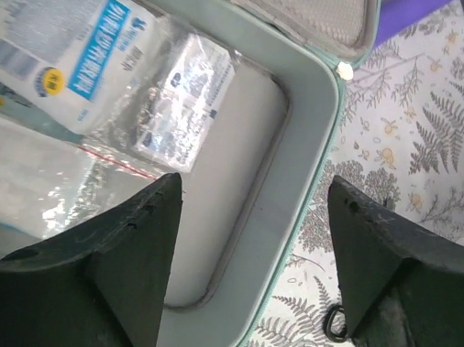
Question: my fingertips and the white gauze pack at (51, 33): how far apart?
Answer: Close to 187 millimetres.

Question: how far to the purple tube at (411, 5) from the fingertips
Answer: I'd put it at 283 millimetres.

